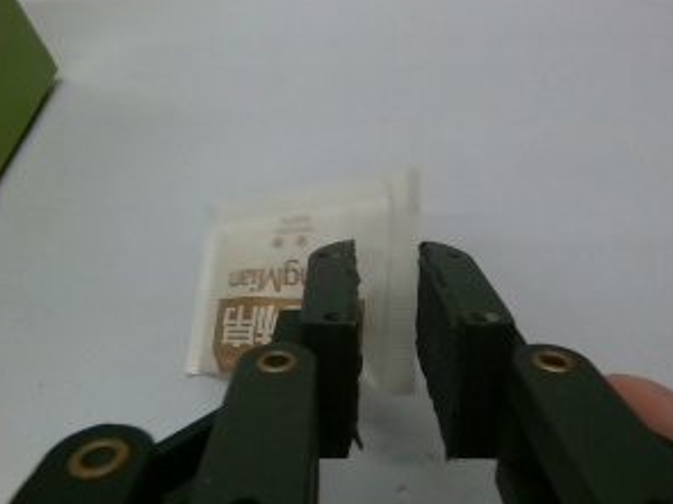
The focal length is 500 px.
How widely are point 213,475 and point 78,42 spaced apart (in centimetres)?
27.4

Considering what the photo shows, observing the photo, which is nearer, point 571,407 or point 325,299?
point 571,407

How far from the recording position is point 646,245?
0.482ft

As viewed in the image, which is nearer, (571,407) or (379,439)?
(571,407)

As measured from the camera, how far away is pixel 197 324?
144 mm

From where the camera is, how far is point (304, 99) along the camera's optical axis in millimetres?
208

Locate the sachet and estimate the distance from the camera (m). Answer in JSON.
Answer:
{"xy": [258, 263], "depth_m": 0.133}

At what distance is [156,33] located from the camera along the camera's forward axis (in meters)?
0.256

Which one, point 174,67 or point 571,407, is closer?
point 571,407

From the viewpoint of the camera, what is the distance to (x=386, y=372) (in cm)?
9.7

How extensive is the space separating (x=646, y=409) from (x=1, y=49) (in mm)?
242

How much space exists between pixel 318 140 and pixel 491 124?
0.066 metres

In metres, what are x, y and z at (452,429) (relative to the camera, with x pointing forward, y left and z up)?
(0.078, -0.018, -0.028)

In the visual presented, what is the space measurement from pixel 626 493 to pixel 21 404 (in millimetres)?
145

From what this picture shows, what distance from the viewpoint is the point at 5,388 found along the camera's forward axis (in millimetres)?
139

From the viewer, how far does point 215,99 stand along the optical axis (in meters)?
0.214

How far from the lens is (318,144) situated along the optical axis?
0.622ft

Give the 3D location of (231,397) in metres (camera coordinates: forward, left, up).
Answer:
(0.063, 0.013, -0.019)
